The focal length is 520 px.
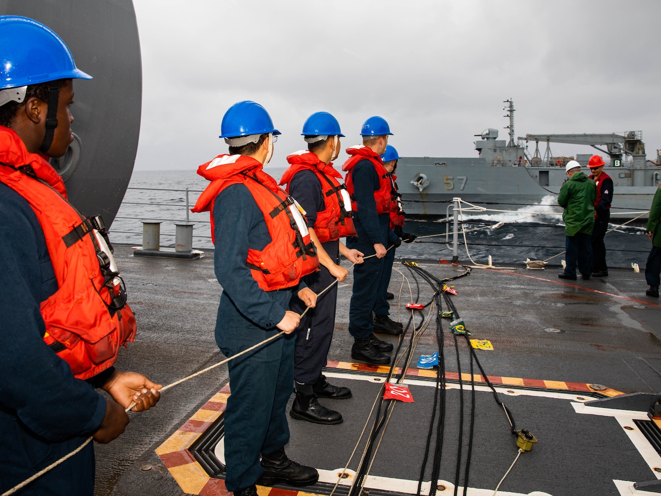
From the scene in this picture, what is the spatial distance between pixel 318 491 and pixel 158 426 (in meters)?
1.18

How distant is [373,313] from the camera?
232 inches

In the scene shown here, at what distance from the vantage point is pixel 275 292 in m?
2.59

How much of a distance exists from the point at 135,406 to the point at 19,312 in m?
0.54

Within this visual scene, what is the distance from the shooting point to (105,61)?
3345mm

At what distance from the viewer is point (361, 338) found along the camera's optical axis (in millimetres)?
4650

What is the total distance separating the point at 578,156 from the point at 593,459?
3187 centimetres

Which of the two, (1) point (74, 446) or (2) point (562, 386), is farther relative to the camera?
(2) point (562, 386)

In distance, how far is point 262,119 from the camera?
102 inches

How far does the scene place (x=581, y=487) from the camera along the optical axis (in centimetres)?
269

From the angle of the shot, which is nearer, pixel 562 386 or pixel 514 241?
pixel 562 386

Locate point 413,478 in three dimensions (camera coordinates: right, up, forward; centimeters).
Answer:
(43, -120, 274)

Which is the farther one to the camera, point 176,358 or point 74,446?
point 176,358

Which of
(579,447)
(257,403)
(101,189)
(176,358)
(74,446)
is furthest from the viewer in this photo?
(176,358)

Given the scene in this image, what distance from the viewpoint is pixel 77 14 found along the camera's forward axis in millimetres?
3120

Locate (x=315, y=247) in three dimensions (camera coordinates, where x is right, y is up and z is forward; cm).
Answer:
(-8, 0, 288)

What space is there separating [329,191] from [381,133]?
126cm

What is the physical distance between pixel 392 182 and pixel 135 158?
2768 millimetres

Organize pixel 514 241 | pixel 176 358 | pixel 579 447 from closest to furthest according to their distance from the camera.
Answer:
pixel 579 447
pixel 176 358
pixel 514 241

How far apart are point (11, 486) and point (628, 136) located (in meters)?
38.8

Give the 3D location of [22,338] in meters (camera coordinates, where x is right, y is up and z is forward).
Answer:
(-0.72, -0.21, 1.22)

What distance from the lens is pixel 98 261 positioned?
1487 mm

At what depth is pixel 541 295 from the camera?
7.27 metres
